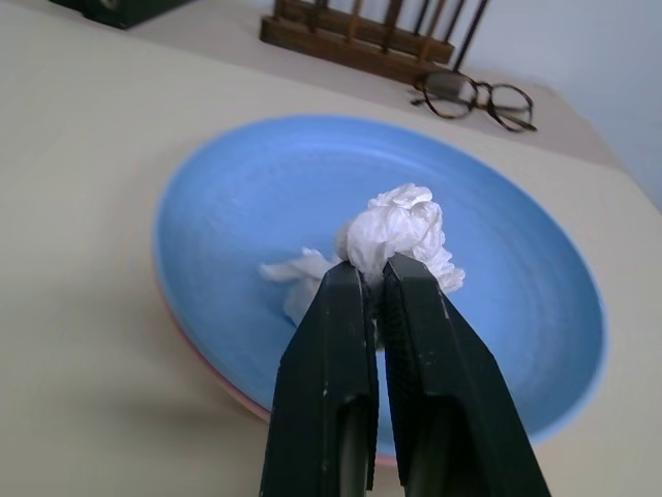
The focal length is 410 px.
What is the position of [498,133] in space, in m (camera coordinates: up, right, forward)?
(0.112, 0.168, 0.387)

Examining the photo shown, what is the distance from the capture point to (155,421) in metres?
0.134

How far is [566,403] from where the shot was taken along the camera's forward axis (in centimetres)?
14.3

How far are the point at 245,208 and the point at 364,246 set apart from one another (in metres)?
0.113

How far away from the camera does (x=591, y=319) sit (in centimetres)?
18.0

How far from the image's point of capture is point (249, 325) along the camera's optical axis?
15.5cm

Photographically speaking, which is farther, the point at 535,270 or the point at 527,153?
the point at 527,153

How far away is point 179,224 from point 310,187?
84 millimetres

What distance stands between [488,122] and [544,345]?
0.935 ft

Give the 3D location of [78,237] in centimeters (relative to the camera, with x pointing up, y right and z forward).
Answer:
(0.5, -10.9, 18.0)

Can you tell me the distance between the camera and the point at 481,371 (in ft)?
0.207

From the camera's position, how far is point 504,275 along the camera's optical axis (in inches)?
8.50

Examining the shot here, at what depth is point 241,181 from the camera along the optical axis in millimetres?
203

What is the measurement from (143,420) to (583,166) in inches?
16.26

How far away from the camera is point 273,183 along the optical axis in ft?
0.709

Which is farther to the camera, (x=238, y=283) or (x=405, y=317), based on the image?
(x=238, y=283)

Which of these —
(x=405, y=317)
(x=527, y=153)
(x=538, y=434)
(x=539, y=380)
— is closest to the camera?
(x=405, y=317)

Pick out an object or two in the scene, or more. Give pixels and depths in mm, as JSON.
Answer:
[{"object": "crumpled white tissue", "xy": [399, 221], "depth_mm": 100}, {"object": "salmon pink plate", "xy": [204, 359], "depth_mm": 121}]
